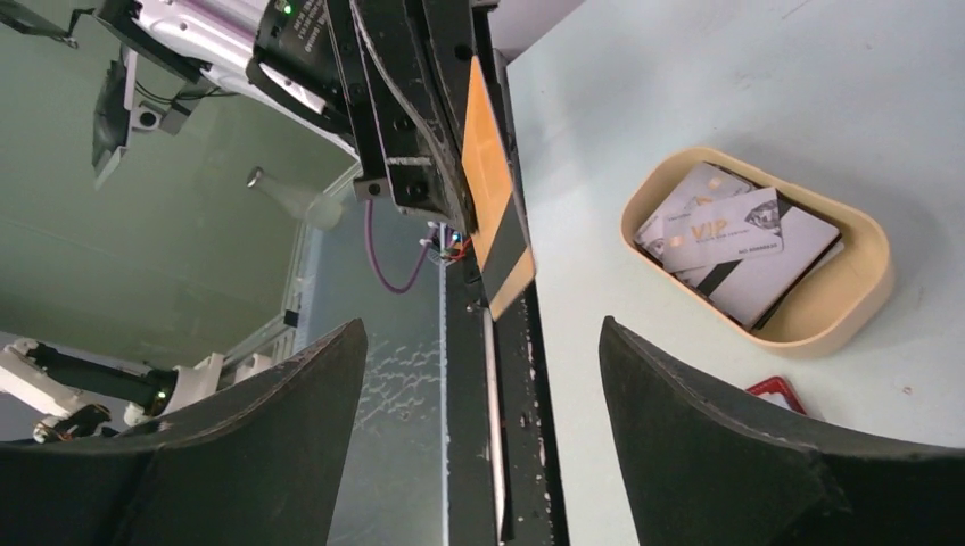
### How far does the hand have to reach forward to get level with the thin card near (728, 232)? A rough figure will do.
17 centimetres or so.

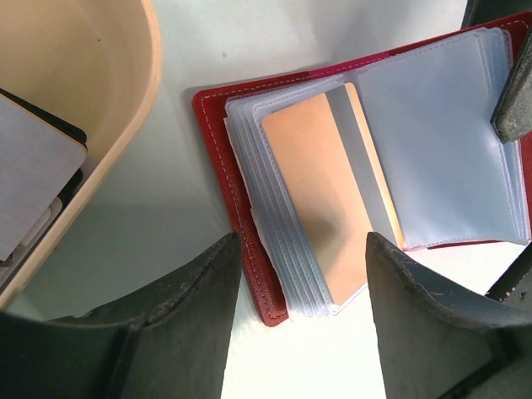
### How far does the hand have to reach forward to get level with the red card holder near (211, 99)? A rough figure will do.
4 centimetres or so.

